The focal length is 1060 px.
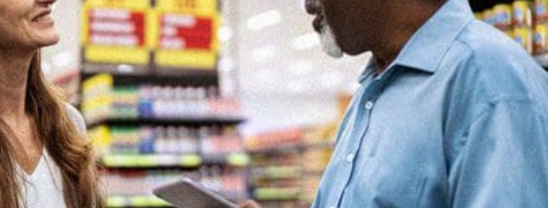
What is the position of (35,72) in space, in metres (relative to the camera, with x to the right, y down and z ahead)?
(-0.51, -0.07, 2.27)

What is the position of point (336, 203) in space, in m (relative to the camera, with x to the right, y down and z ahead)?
(0.10, 0.15, 1.66)

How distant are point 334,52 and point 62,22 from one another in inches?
638

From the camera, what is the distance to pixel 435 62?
1549mm

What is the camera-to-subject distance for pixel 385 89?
1.66m

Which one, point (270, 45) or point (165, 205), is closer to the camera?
point (165, 205)

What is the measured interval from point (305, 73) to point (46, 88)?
77.3 feet

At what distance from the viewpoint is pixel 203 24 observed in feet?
30.2

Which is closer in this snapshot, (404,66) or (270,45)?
(404,66)

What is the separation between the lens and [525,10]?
11.7 ft

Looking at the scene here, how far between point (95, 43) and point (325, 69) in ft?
53.5

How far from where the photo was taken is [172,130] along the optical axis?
8.73 meters

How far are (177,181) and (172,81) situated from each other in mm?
7686

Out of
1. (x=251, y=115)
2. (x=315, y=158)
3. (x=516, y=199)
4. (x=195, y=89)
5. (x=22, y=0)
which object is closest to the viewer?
(x=516, y=199)

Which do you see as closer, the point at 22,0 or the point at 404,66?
the point at 404,66

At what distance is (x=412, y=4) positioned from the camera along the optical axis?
1.65 metres

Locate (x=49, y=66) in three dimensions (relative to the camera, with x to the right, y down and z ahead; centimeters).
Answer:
(-499, -82, 2341)

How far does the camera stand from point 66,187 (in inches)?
83.9

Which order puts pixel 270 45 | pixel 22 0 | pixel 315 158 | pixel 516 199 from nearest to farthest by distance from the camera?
pixel 516 199
pixel 22 0
pixel 315 158
pixel 270 45

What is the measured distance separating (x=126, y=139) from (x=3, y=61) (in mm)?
6526

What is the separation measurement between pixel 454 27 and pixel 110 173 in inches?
287

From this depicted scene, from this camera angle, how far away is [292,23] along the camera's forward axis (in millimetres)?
18432

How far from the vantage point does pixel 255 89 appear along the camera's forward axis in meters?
29.3
